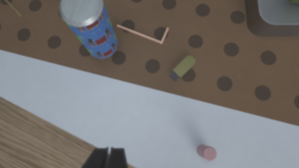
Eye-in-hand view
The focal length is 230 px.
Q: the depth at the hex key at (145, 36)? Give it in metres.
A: That's 0.389 m.
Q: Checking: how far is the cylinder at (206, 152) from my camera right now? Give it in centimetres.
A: Roughly 31.6 cm.
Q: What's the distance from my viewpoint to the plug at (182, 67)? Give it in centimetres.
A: 37.6 cm or so.
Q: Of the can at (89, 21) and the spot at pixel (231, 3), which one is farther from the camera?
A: The farther one is the spot at pixel (231, 3).
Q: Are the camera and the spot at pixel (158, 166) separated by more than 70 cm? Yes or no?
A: No
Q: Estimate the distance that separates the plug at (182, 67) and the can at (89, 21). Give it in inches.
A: Estimated: 7.0 in.
